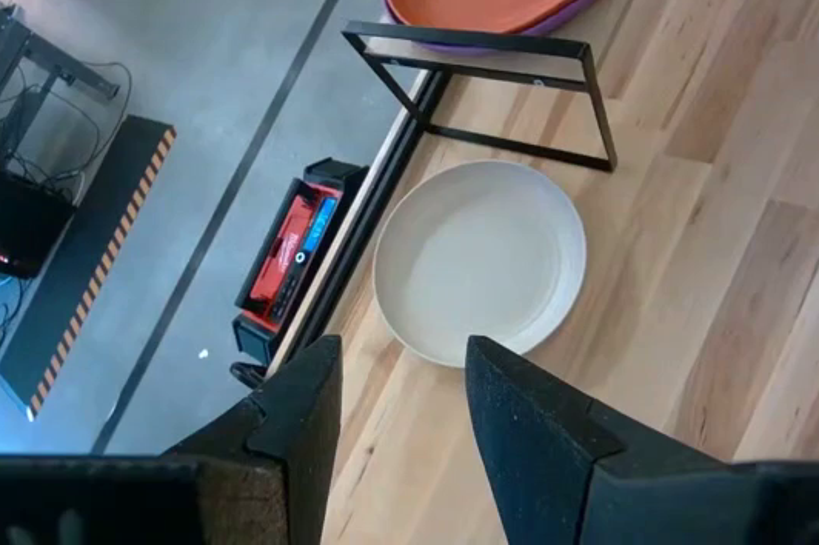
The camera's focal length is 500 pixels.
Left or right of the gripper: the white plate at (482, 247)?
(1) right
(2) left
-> (1) right
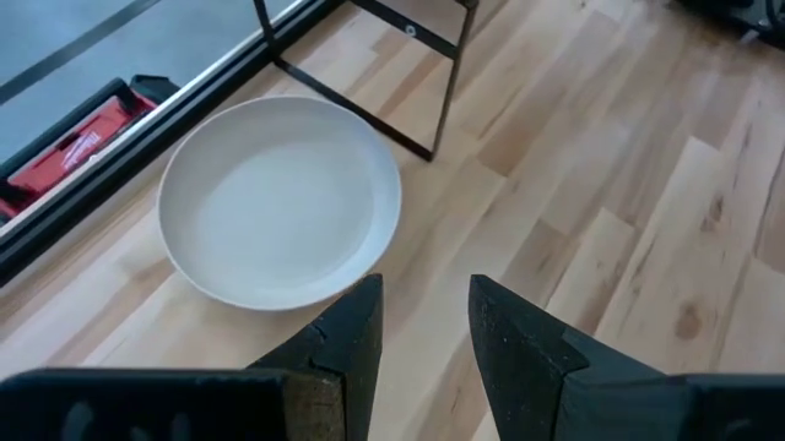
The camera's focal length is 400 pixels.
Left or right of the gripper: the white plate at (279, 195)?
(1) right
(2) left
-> (2) left
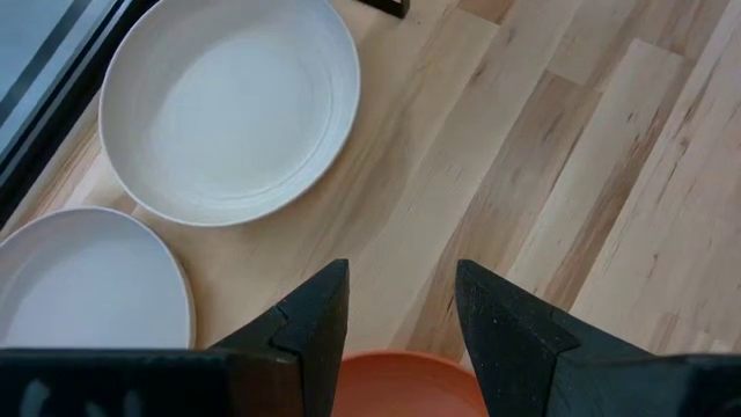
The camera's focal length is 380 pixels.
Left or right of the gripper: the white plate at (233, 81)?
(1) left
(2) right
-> (1) left
